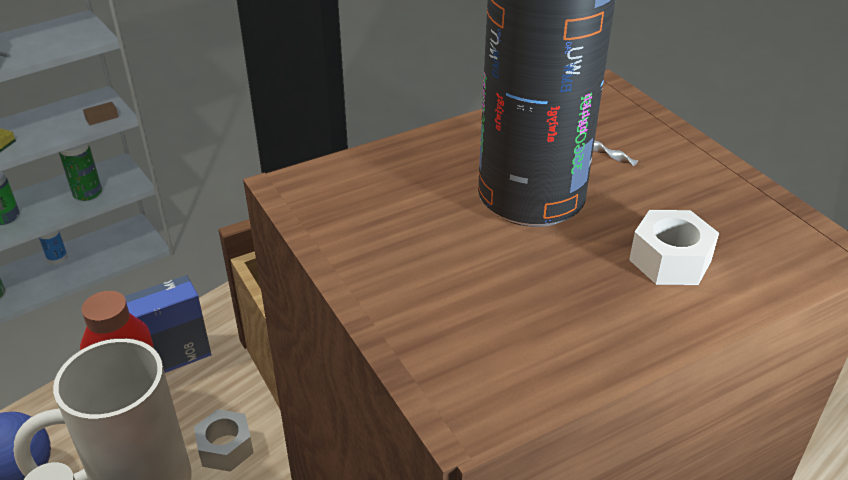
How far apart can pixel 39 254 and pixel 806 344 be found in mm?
2194

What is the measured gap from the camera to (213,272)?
7.311 feet

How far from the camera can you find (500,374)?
13.65 inches

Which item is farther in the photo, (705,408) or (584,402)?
(705,408)

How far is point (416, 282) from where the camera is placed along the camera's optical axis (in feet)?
1.273

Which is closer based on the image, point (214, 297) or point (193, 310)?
point (193, 310)

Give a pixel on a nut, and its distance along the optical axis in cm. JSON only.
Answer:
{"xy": [669, 258], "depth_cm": 37.7}

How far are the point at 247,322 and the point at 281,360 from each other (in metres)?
0.183

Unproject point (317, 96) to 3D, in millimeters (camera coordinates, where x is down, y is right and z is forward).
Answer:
(-323, -240, 1973)

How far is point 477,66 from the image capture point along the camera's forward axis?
10.028 feet

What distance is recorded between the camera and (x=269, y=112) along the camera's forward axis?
2168 mm

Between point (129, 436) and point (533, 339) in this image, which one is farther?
point (129, 436)

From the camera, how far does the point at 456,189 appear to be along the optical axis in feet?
1.448

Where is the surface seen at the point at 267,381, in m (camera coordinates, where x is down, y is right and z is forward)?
(0.111, -0.123, 0.687)

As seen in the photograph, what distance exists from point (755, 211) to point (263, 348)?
0.376 meters

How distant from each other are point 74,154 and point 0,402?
57.4 cm

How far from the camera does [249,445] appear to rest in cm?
65.2

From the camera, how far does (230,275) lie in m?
0.672
